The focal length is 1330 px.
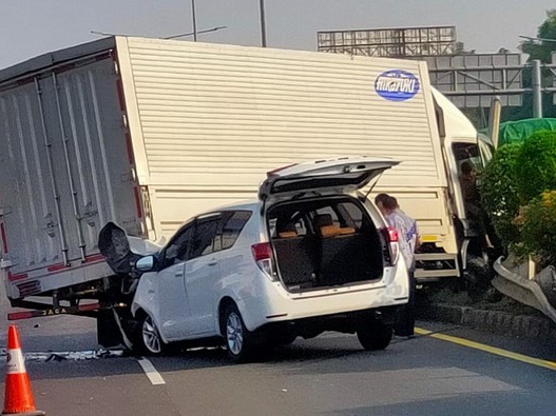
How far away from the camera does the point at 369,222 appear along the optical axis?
13.2 m

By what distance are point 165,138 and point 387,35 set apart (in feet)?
135

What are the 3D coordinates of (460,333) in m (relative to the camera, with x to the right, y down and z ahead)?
(2.09, 1.44, 15.18)

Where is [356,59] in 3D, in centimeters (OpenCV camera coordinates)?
(103, -196, 1747)

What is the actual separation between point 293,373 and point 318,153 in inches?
197

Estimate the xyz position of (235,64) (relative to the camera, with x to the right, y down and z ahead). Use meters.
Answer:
(-0.50, -1.72, 15.88)

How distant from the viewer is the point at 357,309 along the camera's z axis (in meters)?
12.8

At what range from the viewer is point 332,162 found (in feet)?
40.5

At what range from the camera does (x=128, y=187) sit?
14.5m

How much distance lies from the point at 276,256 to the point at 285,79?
165 inches

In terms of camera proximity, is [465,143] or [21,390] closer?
[21,390]

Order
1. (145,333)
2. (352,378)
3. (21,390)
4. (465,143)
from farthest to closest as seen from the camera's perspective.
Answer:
1. (465,143)
2. (145,333)
3. (352,378)
4. (21,390)

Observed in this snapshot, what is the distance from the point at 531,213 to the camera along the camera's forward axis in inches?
561

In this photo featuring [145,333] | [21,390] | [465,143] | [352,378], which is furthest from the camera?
[465,143]

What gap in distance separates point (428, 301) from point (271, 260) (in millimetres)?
5920

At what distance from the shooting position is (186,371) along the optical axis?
1280 cm

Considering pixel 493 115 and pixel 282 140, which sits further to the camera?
pixel 493 115

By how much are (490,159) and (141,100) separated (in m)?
6.08

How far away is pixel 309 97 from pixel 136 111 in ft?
9.59

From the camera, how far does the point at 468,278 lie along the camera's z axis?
18.2 metres

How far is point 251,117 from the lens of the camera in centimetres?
1591

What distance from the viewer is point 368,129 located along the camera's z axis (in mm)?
17266

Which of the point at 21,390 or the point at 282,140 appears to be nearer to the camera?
the point at 21,390
